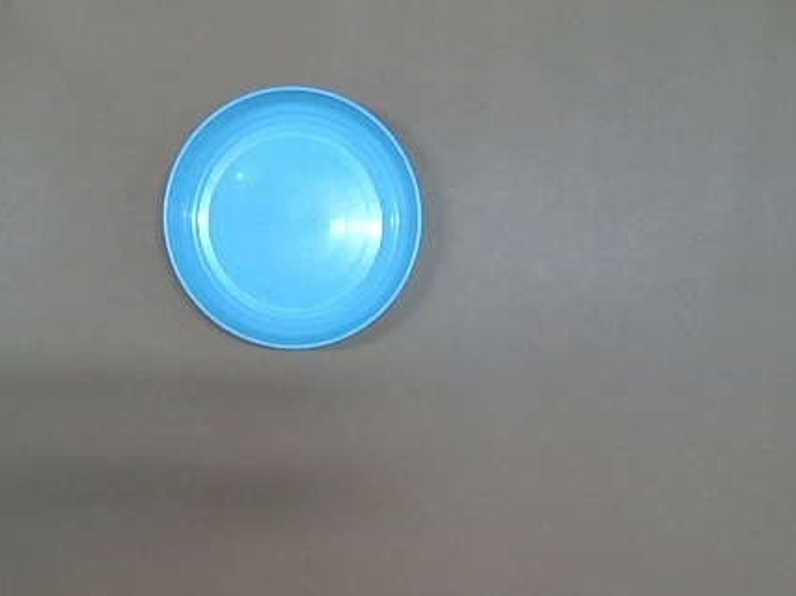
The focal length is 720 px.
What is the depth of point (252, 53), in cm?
55.9
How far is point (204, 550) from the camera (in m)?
0.613
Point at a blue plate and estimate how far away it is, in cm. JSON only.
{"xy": [291, 196], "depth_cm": 56.6}
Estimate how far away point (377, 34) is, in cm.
55.3
